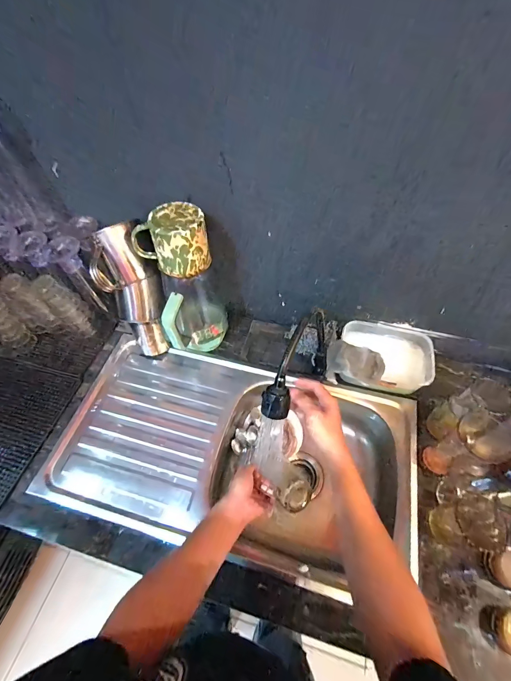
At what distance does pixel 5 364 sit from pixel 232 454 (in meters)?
0.61

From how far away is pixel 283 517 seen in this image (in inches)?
23.92

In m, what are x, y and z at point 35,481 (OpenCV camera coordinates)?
(-0.445, 0.286, 0.624)

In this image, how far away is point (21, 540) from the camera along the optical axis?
3.660 ft

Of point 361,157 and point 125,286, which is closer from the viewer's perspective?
point 361,157

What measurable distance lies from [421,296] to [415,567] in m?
0.51

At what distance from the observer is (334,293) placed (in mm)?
702

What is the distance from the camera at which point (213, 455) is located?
0.66 m

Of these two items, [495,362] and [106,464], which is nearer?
[106,464]

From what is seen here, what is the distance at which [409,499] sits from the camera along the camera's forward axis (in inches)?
23.54

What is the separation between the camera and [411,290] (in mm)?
642

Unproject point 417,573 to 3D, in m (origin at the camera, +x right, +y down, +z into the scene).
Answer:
(0.282, 0.407, 0.537)

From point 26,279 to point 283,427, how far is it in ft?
2.28

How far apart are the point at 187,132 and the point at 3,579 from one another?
1.52 meters

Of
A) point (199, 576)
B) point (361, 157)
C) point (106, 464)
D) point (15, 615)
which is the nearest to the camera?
point (199, 576)

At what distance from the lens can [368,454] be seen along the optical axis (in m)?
0.74

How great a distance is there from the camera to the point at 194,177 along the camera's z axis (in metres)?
0.59

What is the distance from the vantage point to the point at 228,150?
1.716 feet

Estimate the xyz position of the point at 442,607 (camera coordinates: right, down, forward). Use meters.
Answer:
(0.316, 0.451, 0.519)

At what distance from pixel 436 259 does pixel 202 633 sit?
75.9 centimetres

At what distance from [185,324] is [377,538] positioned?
55.4 centimetres

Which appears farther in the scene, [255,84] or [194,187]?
[194,187]

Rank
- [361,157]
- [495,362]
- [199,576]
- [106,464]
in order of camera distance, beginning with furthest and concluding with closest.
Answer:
1. [495,362]
2. [106,464]
3. [361,157]
4. [199,576]
